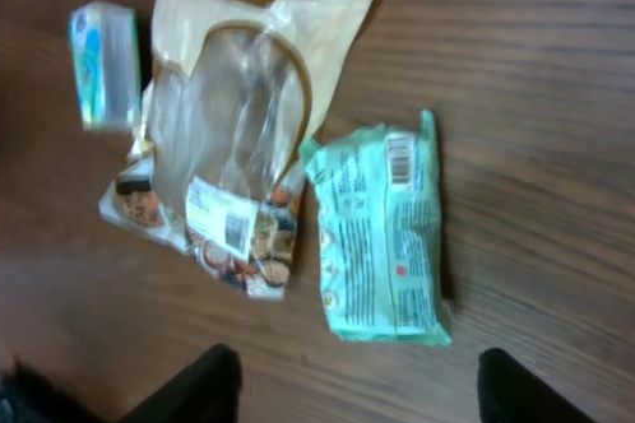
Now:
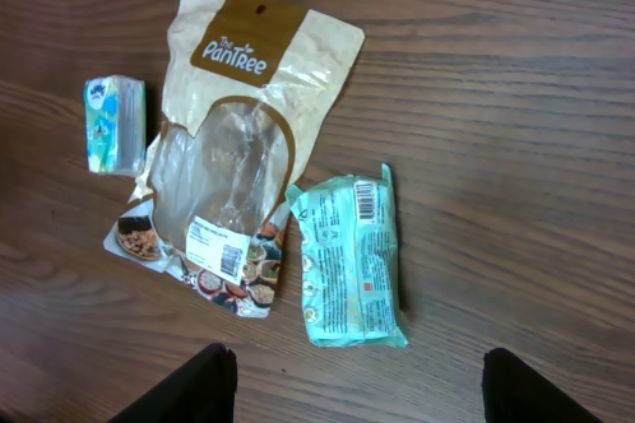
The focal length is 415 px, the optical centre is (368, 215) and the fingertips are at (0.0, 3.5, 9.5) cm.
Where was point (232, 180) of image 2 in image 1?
[234, 132]
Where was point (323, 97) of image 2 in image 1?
[345, 20]
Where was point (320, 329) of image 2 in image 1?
[342, 319]
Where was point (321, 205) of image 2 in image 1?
[343, 165]
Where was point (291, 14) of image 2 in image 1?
out of view
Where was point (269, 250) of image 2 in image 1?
[281, 219]
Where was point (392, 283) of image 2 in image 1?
[432, 268]
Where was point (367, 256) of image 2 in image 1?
[401, 232]
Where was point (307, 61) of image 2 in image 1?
out of view
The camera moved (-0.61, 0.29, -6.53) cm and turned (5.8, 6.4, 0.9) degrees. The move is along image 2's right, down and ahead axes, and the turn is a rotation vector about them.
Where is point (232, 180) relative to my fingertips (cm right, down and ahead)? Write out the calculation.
In image 1: (234, 132)
Lens distortion: small
With the camera's turn undone = (234, 132) rotated by (-5.8, -6.4, -0.9) degrees = (182, 175)
Parallax in x = 182 − 232 = -50 px
Pixels from centre = 182 − 368 = -186 px
Depth = (focal length × move right − pixels from centre × move ahead) ÷ parallax = (415 × (-0.61) − (-186) × (-6.53)) ÷ (-50) = (-253.15 − 1214.58) ÷ (-50) = -1467.73 ÷ (-50) = 29.4 cm
Right of the camera = (x − centre x) × depth ÷ focal length = (232 − 368) × 29.4 ÷ 415 = -9.6 cm
Down from the camera = (y − centre y) × depth ÷ focal length = (180 − 215) × 29.4 ÷ 415 = -2.5 cm
From the fingertips = (right, down, depth) − fingertips = (-9.6, -2.5, 29.4) − (0.0, 3.5, 9.5) = (-9.6, -6.0, 19.9) cm
If I closed now, would that point be between the fingertips? no
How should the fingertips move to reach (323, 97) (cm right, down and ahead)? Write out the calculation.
In image 1: (345, 20)
Lens distortion: small
With the camera's turn undone = (345, 20) rotated by (-5.8, -6.4, -0.9) degrees = (297, 68)
Parallax in y = 68 − 97 = -29 px
Pixels from centre = 68 − 215 = -147 px
Depth = (focal length × move down − pixels from centre × move ahead) ÷ parallax = (415 × 0.29 − (-147) × (-6.53)) ÷ (-29) = (120.35 − 959.91) ÷ (-29) = -839.56 ÷ (-29) = 29.0 cm
Right of the camera = (x − centre x) × depth ÷ focal length = (323 − 368) × 29.0 ÷ 415 = -3.1 cm
Down from the camera = (y − centre y) × depth ÷ focal length = (97 − 215) × 29.0 ÷ 415 = -8.2 cm
From the fingertips = (right, down, depth) − fingertips = (-3.1, -8.2, 29.0) − (0.0, 3.5, 9.5) = (-3.1, -11.7, 19.5) cm
If I closed now, would that point be between the fingertips? no
